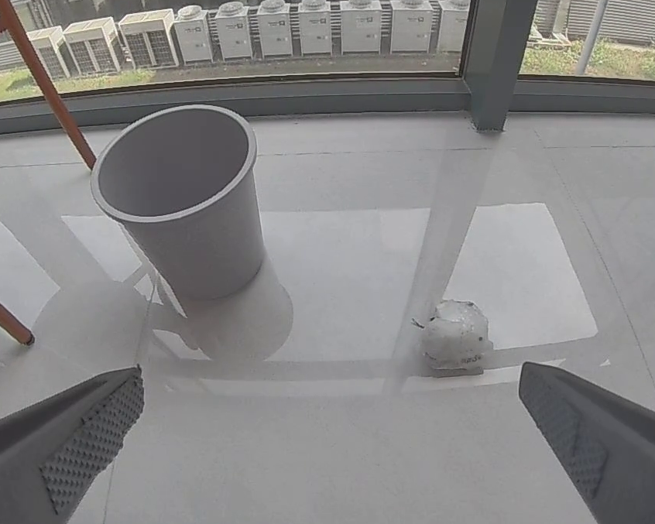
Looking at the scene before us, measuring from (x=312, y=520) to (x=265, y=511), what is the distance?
4.1cm

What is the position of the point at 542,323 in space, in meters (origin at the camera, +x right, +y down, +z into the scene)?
(0.237, 0.076, 0.422)

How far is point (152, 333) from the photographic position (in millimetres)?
425

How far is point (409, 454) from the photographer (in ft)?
1.174

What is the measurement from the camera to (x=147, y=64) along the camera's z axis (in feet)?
2.111

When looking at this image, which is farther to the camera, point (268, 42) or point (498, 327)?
point (268, 42)

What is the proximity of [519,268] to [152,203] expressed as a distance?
44.0 centimetres

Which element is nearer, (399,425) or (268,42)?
(399,425)

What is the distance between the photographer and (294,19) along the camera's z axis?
1.883 feet

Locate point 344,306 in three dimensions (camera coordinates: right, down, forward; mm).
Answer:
(18, 49, 445)

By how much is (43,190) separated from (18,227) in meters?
0.076

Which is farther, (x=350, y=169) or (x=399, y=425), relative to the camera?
(x=350, y=169)

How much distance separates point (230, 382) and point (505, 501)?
27.8cm

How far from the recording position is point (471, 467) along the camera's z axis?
0.347 meters

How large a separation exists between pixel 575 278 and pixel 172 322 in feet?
1.553

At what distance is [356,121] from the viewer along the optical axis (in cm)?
63.4

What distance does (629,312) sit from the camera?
41.9 centimetres

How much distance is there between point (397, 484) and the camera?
34.3 cm

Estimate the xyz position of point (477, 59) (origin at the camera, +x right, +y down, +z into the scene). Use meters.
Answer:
(0.241, -0.311, 0.558)

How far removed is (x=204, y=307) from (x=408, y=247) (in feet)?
0.816

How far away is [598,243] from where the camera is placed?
1.566 feet
